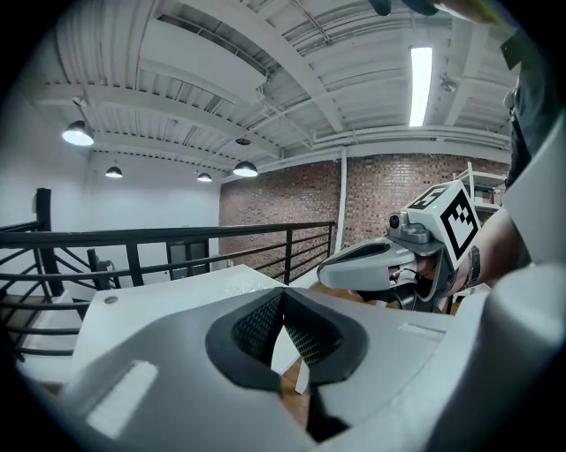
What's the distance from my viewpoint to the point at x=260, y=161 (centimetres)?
452.2 cm
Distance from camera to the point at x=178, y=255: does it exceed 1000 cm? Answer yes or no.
No
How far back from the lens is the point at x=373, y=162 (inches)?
91.1 in
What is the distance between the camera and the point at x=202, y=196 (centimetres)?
571.3 cm
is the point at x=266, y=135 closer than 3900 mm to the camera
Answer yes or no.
Yes
